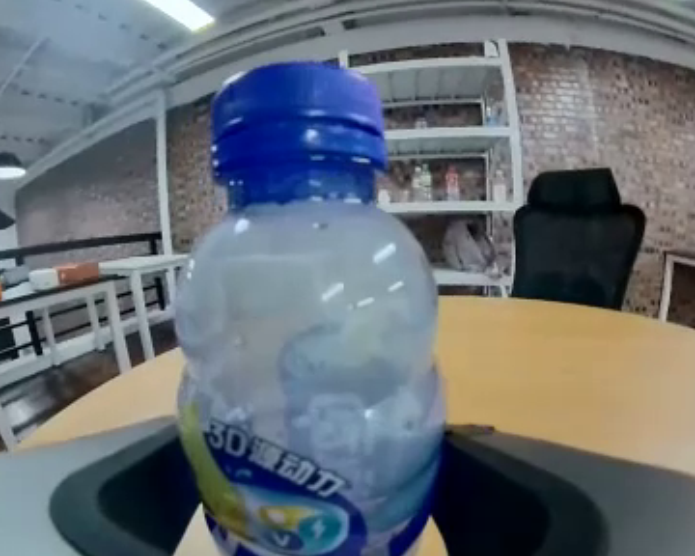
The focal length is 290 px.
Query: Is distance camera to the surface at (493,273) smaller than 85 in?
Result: Yes.
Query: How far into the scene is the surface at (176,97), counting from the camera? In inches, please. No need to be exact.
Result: Approximately 87 in.
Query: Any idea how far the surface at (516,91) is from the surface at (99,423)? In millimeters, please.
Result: They're about 2465 mm apart.
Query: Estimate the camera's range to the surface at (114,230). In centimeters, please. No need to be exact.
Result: I'd say 276 cm.
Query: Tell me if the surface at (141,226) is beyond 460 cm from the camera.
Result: No.
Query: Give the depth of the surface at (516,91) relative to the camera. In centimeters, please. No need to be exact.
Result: 167 cm, roughly.
